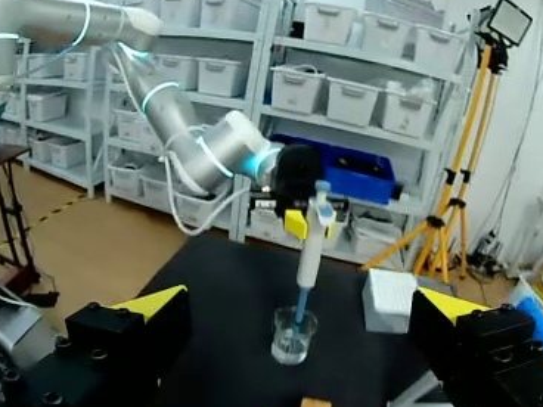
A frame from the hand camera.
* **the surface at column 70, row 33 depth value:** 0.437 metres
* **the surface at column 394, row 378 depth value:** 0.439 metres
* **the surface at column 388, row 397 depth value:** 0.403 metres
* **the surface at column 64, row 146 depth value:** 2.394 metres
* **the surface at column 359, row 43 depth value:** 1.570 metres
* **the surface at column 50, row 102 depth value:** 2.355 metres
